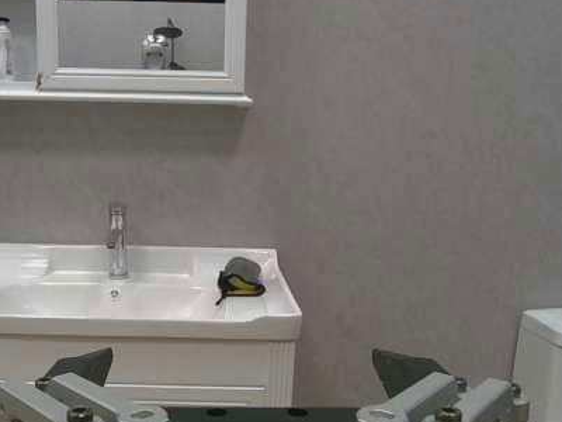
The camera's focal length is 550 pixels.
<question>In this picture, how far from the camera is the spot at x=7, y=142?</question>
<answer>About 1340 mm.</answer>
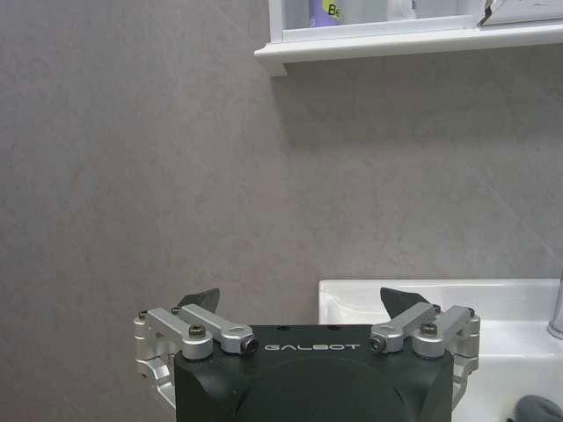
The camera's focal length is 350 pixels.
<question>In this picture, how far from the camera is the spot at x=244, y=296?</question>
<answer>About 678 mm.</answer>
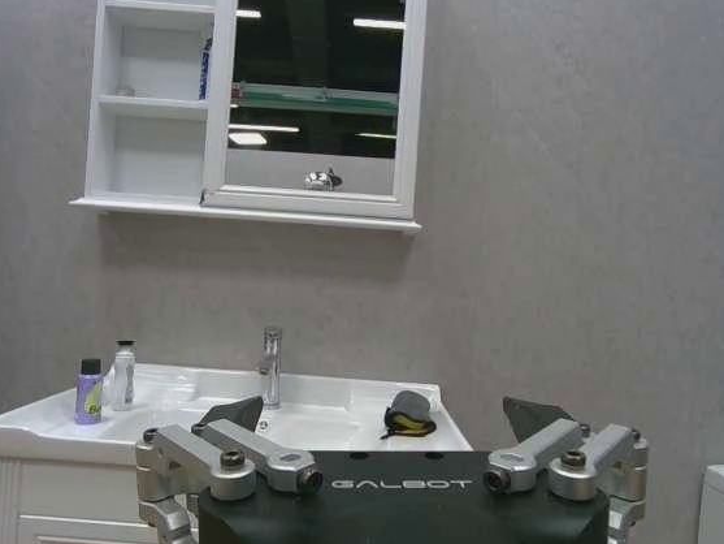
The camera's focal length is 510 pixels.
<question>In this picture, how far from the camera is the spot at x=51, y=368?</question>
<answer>About 1254 mm.</answer>
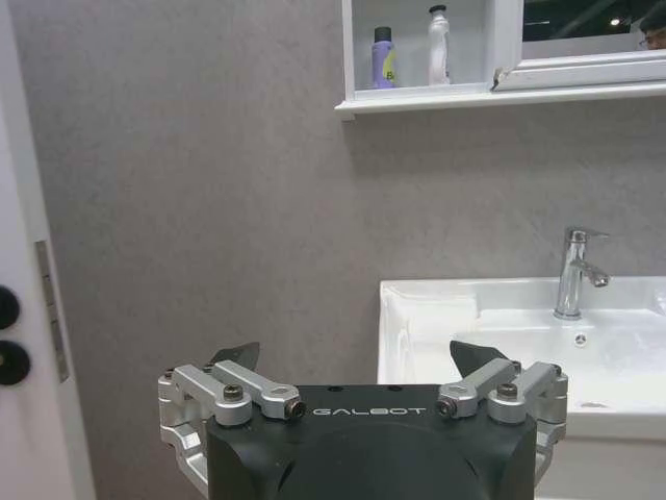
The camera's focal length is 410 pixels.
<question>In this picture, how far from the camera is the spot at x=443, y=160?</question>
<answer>About 897 mm.</answer>
